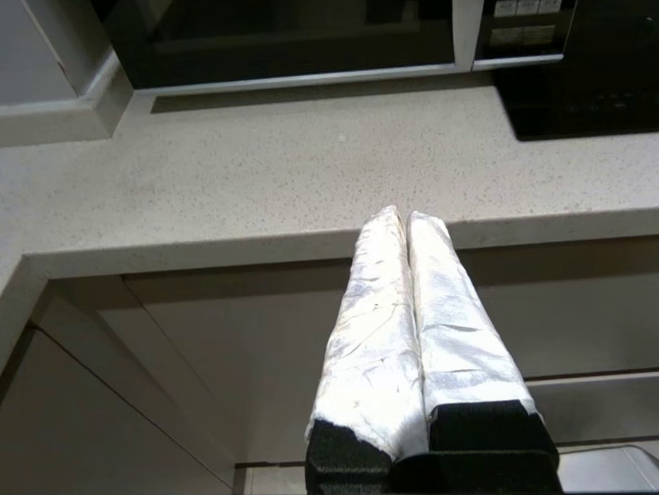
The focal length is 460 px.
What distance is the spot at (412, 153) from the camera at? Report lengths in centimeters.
I'd estimate 45.7cm.
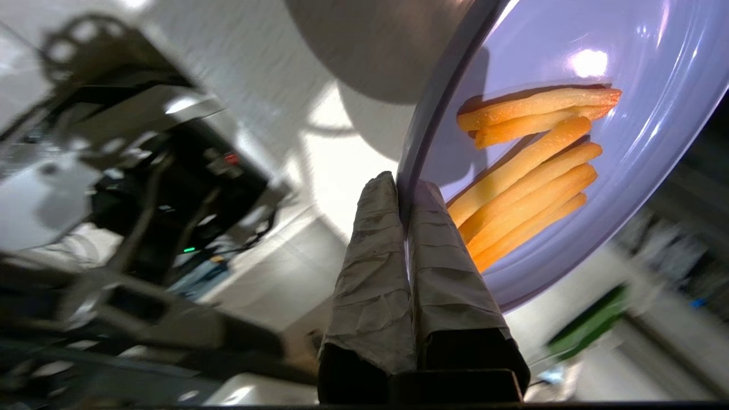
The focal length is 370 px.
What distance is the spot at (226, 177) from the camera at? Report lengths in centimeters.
I'd estimate 93.6cm.
